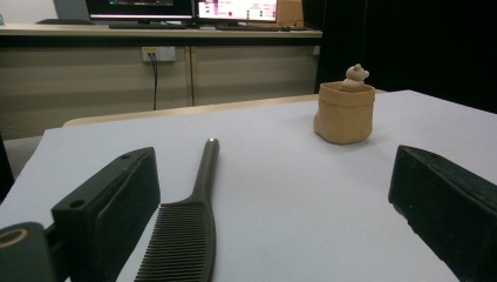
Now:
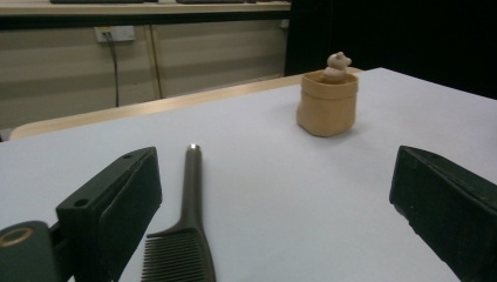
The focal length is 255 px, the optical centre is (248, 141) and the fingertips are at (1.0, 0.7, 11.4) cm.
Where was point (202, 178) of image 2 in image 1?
[216, 166]
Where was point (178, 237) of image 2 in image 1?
[188, 209]
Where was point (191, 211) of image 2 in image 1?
[203, 190]
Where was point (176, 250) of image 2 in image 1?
[184, 220]
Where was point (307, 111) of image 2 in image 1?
[323, 118]
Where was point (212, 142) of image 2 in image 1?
[231, 141]
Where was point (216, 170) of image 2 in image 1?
[230, 164]
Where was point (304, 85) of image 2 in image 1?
[321, 93]
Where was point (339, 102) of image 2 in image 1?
[354, 110]
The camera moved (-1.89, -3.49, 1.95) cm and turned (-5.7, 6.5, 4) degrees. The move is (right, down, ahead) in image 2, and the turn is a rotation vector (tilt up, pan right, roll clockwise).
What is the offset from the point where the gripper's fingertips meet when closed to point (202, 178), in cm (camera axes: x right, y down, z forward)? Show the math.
Same point in image 1: (216, 166)
Lens distortion: small
With the camera's turn undone = (216, 166) rotated by (5.7, -6.5, -4) degrees = (187, 144)
Shift in y = 144 - 178 = -34 px
Pixels from centre = 144 - 141 = 3 px
Depth = (focal length · move down - pixels from centre · move ahead) / shift = (255 · (-3.49) - 3 · 1.95) / (-34) = (-889.95 - 5.85) / (-34) = -895.8 / (-34) = 26.3 cm
Right of the camera = (x - centre x) · depth / focal length = (202 - 248) · 26.3 / 255 = -4.7 cm
Down from the camera = (y - centre y) · depth / focal length = (178 - 141) · 26.3 / 255 = 3.8 cm
From the fingertips = (right, down, depth) - fingertips = (-4.7, 3.8, 26.3) - (1.0, 0.7, 11.4) = (-5.7, 3.1, 14.9) cm
Between the fingers? no
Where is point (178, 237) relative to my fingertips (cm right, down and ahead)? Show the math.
Same point in image 1: (188, 209)
Lens distortion: small
With the camera's turn undone = (188, 209) rotated by (5.7, -6.5, -4) degrees = (162, 189)
Shift in y = 189 - 237 = -48 px
Pixels from centre = 189 - 141 = 48 px
Depth = (focal length · move down - pixels from centre · move ahead) / shift = (255 · (-3.49) - 48 · 1.95) / (-48) = (-889.95 - 93.6) / (-48) = -983.55 / (-48) = 20.5 cm
Right of the camera = (x - centre x) · depth / focal length = (178 - 248) · 20.5 / 255 = -5.6 cm
Down from the camera = (y - centre y) · depth / focal length = (237 - 141) · 20.5 / 255 = 7.7 cm
From the fingertips = (right, down, depth) - fingertips = (-5.6, 7.7, 20.5) - (1.0, 0.7, 11.4) = (-6.6, 7.0, 9.1) cm
Between the fingers? no
